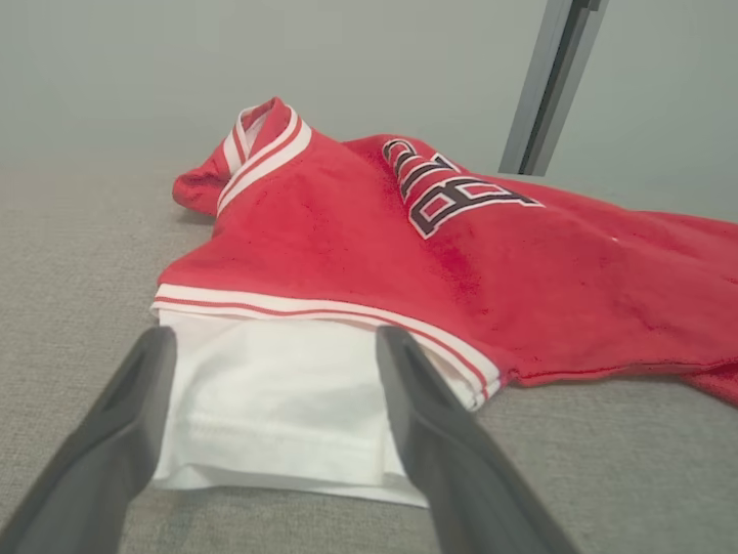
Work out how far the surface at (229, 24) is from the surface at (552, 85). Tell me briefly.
Looks like 0.429 metres.
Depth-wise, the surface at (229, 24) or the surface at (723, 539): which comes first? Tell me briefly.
The surface at (723, 539).
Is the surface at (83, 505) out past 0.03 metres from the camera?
Yep
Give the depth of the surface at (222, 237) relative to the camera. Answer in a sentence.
I'd say 0.245 metres.
